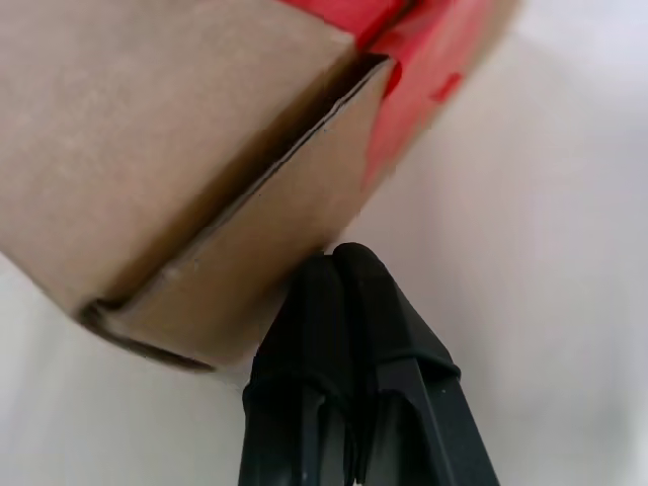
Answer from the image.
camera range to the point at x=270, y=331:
0.062 meters
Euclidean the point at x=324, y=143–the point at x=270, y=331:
0.031 meters
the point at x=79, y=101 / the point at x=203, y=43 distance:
0.021 meters
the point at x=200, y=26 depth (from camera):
0.063 meters
